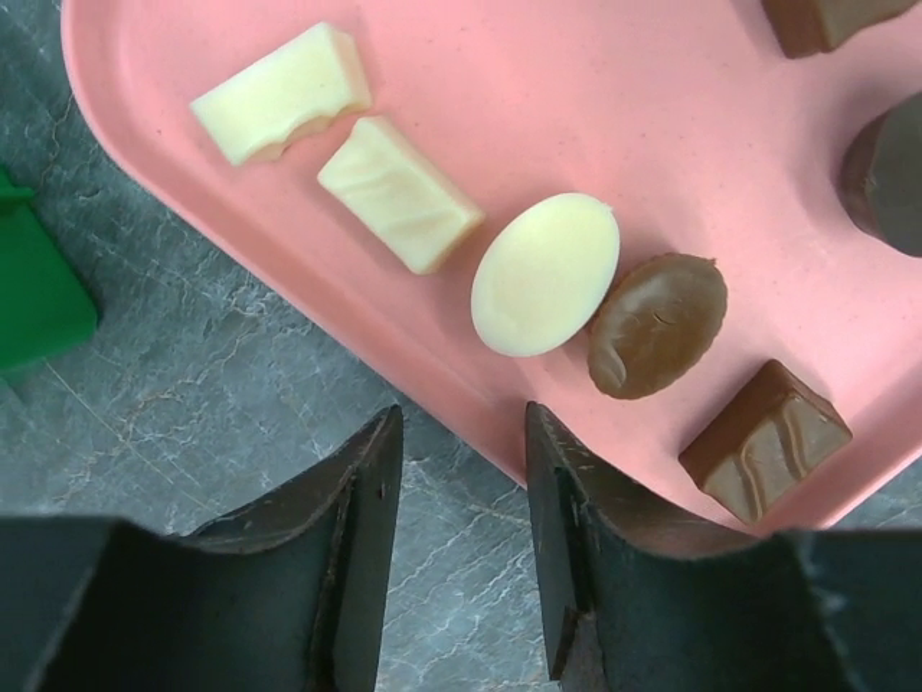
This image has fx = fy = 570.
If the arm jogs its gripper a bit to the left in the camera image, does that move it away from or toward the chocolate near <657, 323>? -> Away from
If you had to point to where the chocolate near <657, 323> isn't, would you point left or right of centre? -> Left
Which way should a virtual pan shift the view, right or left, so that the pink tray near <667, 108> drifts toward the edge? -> Left
